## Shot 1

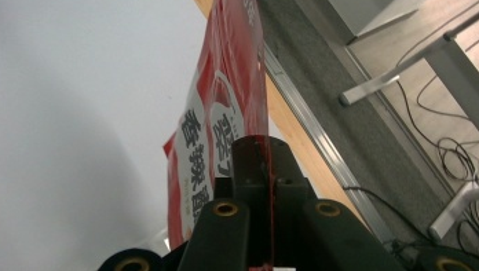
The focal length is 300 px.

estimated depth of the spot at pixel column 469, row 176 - 171 cm.
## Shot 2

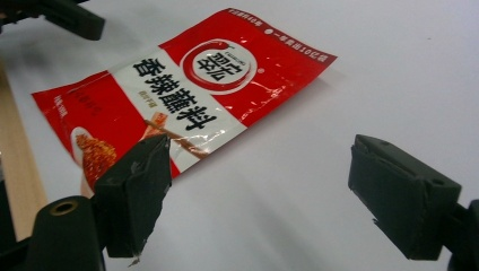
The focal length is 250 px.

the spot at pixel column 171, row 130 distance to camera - 18 cm.
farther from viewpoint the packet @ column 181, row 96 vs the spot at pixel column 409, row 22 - The spot at pixel column 409, row 22.
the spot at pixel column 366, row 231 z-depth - 15 cm.
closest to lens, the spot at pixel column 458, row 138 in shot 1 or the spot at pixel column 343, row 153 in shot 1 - The spot at pixel column 343, row 153 in shot 1.
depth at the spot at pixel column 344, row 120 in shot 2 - 20 cm.
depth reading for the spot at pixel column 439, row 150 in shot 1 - 172 cm.
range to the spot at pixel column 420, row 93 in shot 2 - 22 cm.
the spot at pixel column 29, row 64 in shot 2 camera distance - 26 cm.
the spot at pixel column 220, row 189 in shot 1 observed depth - 9 cm.
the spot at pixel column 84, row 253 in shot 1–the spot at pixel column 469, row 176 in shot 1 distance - 203 cm.
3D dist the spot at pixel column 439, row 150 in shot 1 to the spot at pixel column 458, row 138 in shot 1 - 23 cm.
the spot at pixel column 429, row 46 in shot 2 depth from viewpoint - 25 cm.
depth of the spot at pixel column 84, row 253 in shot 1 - 31 cm.
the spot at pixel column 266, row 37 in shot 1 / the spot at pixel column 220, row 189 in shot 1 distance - 150 cm.
